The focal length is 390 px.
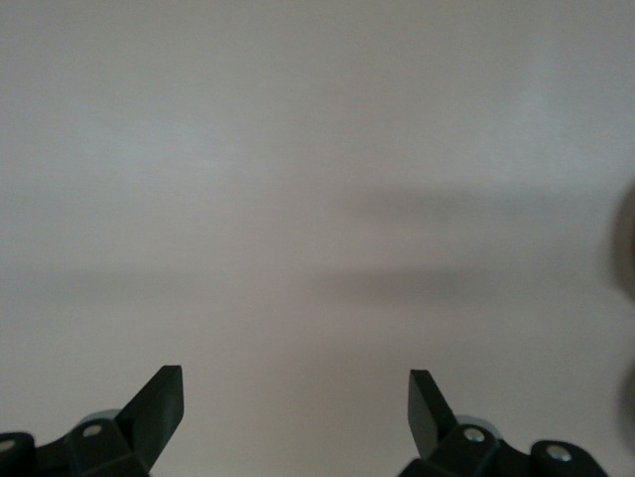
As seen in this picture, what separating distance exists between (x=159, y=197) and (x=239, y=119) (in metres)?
0.105

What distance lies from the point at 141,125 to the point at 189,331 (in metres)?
0.201

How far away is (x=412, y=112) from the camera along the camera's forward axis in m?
0.354

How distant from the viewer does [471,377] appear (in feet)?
1.320

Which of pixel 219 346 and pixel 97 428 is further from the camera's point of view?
pixel 219 346

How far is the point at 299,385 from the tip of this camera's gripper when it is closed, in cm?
24.9

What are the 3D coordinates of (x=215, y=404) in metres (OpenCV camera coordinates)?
(-0.109, 0.169, 0.399)

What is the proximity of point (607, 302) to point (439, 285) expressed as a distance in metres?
0.179

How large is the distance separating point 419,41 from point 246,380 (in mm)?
366

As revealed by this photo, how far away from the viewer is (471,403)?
1.338 feet

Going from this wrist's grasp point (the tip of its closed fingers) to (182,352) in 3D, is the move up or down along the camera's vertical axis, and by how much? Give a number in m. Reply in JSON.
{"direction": "down", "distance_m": 0.048}

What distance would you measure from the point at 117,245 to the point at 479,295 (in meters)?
0.360

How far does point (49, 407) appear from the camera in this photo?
15.49 inches

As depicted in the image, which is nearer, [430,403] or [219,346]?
[430,403]

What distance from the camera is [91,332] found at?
38.1cm

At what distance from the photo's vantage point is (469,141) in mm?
360

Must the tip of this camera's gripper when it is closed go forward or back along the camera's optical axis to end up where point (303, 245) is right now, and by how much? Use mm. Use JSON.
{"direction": "forward", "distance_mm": 208}

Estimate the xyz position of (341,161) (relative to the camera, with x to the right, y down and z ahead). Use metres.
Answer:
(0.020, -0.076, 0.360)

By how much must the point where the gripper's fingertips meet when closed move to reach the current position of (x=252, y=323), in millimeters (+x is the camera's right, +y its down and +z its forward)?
(-58, 18, 220)

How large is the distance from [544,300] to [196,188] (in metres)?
0.363

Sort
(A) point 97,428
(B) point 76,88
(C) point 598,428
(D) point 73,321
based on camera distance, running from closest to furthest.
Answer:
(A) point 97,428
(B) point 76,88
(D) point 73,321
(C) point 598,428

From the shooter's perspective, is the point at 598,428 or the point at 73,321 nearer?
the point at 73,321

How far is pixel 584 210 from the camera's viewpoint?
376 millimetres

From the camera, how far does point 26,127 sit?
0.345m

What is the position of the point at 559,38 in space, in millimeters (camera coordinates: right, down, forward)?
(217, -186, 347)

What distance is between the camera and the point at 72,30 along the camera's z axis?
333mm

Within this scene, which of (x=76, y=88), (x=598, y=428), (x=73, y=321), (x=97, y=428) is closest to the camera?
(x=97, y=428)
